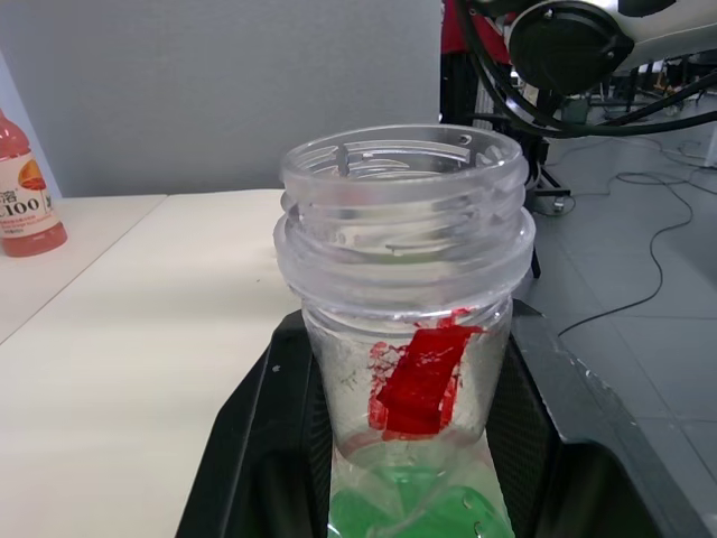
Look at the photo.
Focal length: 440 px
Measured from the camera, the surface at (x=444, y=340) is 6.1 centimetres away.
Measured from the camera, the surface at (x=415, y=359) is 6.2 centimetres away.
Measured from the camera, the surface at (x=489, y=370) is 6.8 centimetres away.
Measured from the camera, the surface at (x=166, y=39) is 62.0 centimetres away.
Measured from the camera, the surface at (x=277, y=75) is 62.9 centimetres away.
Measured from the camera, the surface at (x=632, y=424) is 5.6 centimetres away.
